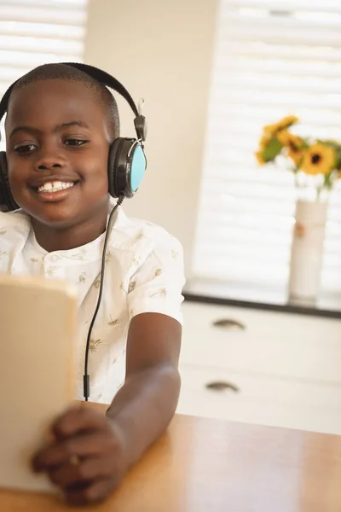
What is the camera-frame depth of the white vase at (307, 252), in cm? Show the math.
Edge pixels: (312, 201), (301, 306)
Physical span parallel to the image plane ≈ 34.1 cm
Span in pixels = sqrt((312 - 301)^2 + (306 - 201)^2) = 106 px
Focal length ≈ 710 px
Distance from the camera = focal length * physical span / span in pixels = 710 * 34.1 / 106 = 228.4 cm
